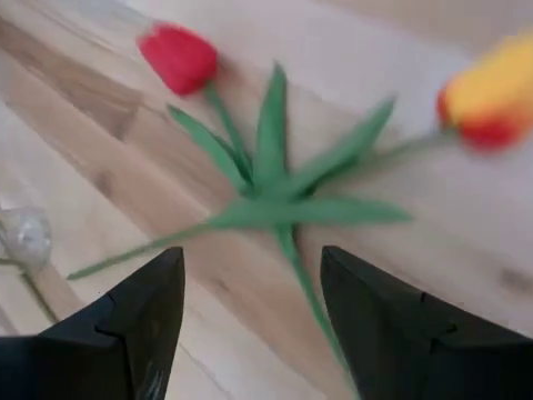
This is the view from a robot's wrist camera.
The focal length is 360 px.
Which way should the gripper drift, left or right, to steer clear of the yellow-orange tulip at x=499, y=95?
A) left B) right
A) left
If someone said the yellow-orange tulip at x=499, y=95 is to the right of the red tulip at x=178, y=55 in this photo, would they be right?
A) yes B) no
A) yes
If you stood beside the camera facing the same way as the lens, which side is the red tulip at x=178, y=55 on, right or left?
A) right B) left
B) left
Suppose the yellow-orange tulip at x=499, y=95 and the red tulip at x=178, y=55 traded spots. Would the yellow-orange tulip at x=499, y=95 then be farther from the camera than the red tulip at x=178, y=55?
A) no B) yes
B) yes
